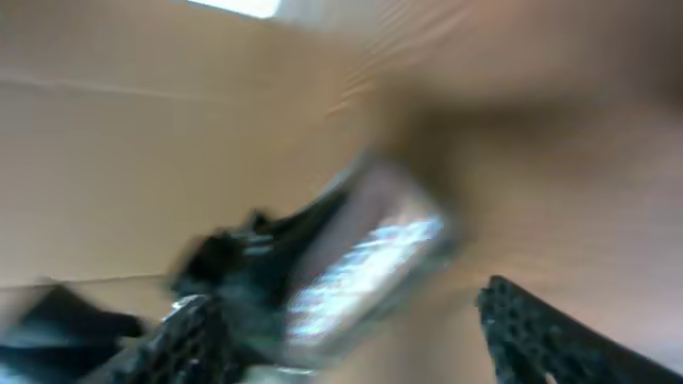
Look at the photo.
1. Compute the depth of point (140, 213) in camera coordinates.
Maybe 66 cm.
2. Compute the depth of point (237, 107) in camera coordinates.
Maybe 74 cm.
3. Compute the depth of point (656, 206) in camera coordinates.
Maybe 16 cm.
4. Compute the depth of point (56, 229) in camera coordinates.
Maybe 61 cm.
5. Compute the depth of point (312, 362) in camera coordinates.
Maybe 18 cm.
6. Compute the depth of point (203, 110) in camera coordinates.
Maybe 72 cm.
